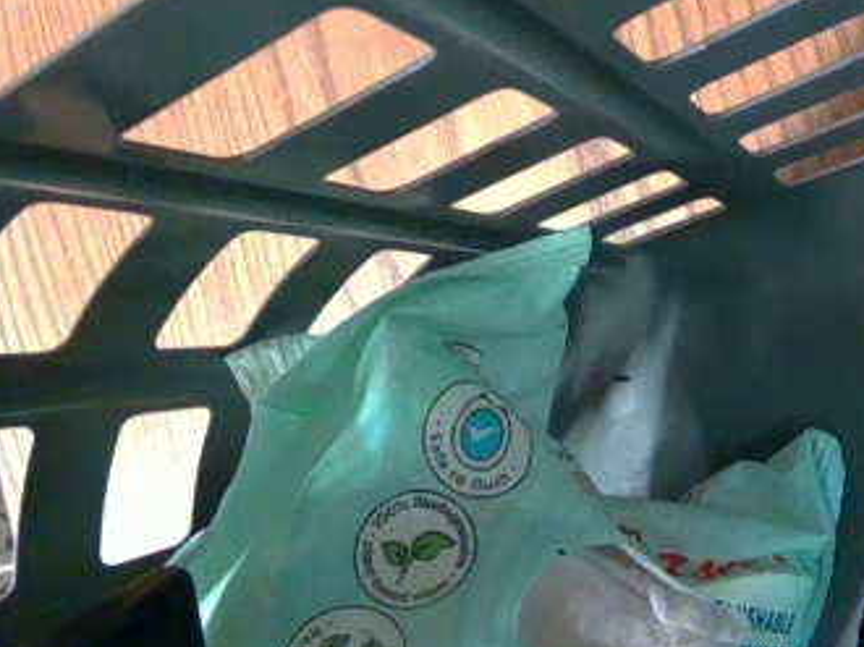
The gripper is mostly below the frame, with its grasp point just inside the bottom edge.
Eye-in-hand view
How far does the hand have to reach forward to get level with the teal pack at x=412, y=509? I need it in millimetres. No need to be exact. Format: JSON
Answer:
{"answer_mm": 6}
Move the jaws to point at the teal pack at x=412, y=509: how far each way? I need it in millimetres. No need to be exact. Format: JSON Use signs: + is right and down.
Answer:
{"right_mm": -12, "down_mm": -10}
